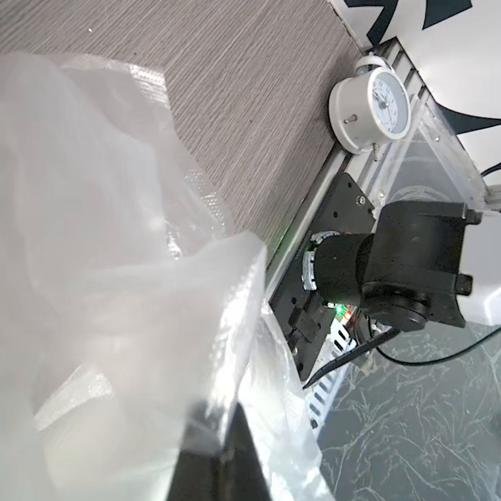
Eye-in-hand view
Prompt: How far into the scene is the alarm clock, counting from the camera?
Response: The z-distance from the camera to the alarm clock is 41.3 centimeters.

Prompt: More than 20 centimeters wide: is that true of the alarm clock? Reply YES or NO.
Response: NO

